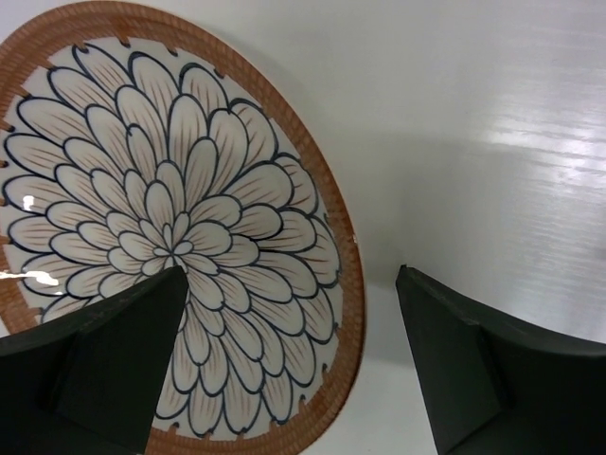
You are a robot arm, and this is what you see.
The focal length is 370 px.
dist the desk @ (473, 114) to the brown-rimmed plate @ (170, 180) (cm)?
Around 12.6 cm, point to point.
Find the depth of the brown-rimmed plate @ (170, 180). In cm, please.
About 16.7 cm.
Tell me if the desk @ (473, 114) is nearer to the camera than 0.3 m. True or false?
true
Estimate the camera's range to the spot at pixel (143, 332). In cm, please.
The depth is 10.9 cm.
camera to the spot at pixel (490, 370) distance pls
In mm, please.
Its depth is about 74 mm.
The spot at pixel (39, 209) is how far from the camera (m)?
I'd estimate 0.191 m.
